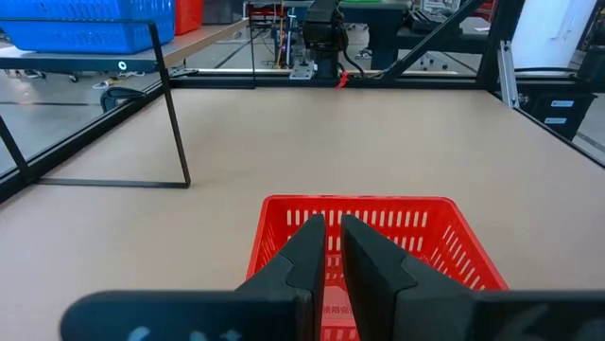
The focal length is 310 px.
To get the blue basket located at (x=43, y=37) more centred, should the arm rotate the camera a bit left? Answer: Yes
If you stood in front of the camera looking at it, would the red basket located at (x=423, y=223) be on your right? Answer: No
